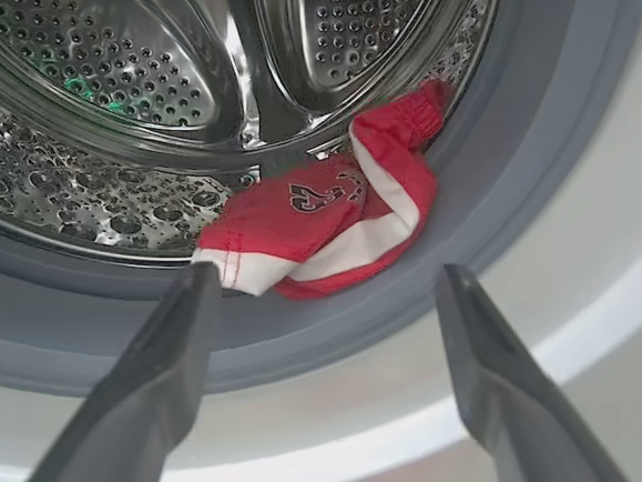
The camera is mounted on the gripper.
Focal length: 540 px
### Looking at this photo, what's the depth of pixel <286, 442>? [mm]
around 266 millimeters

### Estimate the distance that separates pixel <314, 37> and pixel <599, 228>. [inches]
around 13.6 inches

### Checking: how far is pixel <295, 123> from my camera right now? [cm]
around 53.1 centimeters

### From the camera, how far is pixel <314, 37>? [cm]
around 48.2 centimeters

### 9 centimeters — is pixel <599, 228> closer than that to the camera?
no

